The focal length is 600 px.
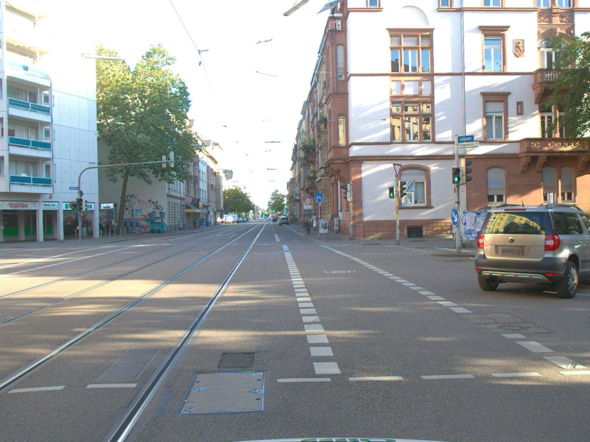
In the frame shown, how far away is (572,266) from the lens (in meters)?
10.6

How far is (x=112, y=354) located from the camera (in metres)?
6.90

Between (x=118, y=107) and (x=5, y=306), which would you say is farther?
(x=118, y=107)

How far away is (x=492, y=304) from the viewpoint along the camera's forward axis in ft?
32.4

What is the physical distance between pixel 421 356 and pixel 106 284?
10.3 meters

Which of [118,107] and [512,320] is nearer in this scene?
[512,320]

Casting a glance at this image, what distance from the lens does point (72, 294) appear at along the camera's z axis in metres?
12.9

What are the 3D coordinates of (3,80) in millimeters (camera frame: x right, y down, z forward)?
(-21584, -9946, 44839)

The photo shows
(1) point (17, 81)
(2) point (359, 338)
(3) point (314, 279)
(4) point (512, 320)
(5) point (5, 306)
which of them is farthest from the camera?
(1) point (17, 81)

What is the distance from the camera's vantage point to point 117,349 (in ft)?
23.2

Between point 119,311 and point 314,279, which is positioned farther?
point 314,279

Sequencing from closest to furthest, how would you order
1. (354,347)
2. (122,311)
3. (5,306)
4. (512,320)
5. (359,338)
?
1. (354,347)
2. (359,338)
3. (512,320)
4. (122,311)
5. (5,306)

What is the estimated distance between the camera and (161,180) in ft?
213

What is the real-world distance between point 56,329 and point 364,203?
2897 cm

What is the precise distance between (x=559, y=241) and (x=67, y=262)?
736 inches

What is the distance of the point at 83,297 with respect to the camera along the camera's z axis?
40.4ft

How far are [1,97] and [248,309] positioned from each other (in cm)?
4371

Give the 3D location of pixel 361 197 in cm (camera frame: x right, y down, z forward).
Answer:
(408, -135, 3638)

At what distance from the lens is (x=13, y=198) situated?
47207 millimetres

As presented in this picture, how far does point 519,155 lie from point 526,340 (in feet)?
105

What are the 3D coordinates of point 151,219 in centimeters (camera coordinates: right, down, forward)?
(-1699, -20, 7145)

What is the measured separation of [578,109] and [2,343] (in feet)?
98.8

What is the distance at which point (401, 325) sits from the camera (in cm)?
811
